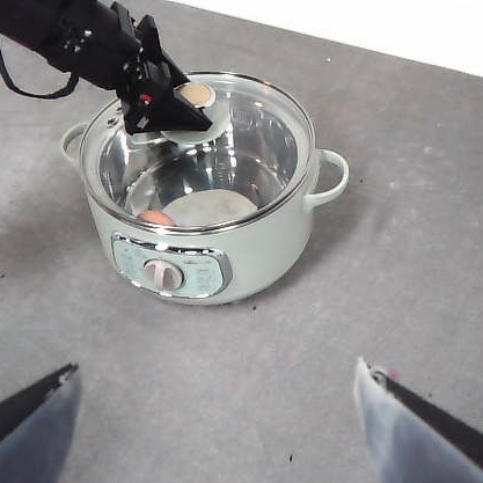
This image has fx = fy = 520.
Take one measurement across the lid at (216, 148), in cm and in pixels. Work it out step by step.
Physical span ≈ 23.4 cm
Edges: (88, 191), (307, 118)
Span in the image = √((307 - 88)² + (191 - 118)²) = 231 px
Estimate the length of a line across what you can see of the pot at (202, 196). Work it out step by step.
Physical span ≈ 23.7 cm
Edges: (98, 234), (314, 141)
Span in the image = √((314 - 98)² + (234 - 141)²) = 235 px
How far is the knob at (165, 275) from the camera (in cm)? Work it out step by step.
Physical span ≈ 3.6 cm
Edges: (146, 275), (182, 275)
Span in the image = 182 - 146 = 36 px
Distance from the camera = focal length × physical span / span in the image = 520 × 3.6 / 36 = 52.0 cm
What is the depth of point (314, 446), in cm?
48.0
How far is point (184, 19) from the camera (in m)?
0.93
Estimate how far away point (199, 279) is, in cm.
50.3
